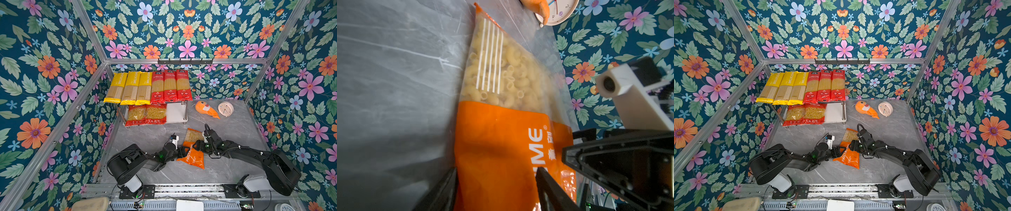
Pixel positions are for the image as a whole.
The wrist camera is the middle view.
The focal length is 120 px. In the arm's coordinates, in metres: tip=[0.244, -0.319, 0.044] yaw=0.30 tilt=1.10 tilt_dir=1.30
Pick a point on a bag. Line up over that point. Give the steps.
Bag: at (501, 142)
Going straight down, the gripper lands at: (497, 175)
Gap right in the picture ≈ 0.004 m
Gap up in the picture ≈ 0.024 m
Picture right, in the arm's axes = (cos(yaw), sin(yaw)) = (cos(0.30), sin(0.30)) = (0.955, 0.296)
Picture up, in the arm's axes = (-sin(yaw), cos(yaw)) = (-0.296, 0.955)
Move = gap right × picture right + gap up × picture up = 0.004 × (0.955, 0.296) + 0.024 × (-0.296, 0.955) = (-0.003, 0.024) m
Target = tip + move = (0.244, -0.319) + (-0.003, 0.024) = (0.241, -0.295) m
Distance to move = √((-0.003)² + 0.024²) = 0.024 m
Lined up before the move (within 0.02 m)? 0.024 ≥ 0.02, so no
